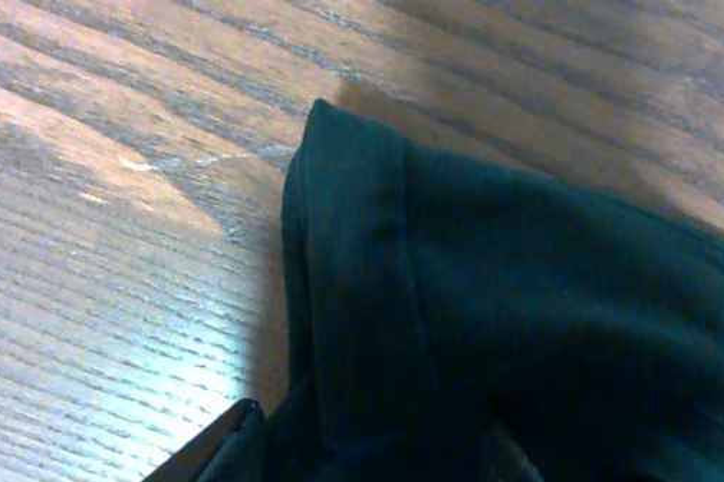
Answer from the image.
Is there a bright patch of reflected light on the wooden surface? Yes, light is reflecting off the wood at the lower left.
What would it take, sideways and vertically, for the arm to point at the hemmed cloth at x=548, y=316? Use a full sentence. Lining the jaws up with the hemmed cloth at x=548, y=316 requires a translation of 4.3cm to the right and 1.4cm up.
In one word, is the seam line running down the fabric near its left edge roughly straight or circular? Straight
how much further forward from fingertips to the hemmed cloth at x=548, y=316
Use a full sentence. The approach-axis offset between the TCP and the hemmed cloth at x=548, y=316 is 1.9cm.
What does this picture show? A close-up of a dark green-blue piece of fabric with a stitched edge lying on a brown wooden surface, with dark gripper tips at the bottom.
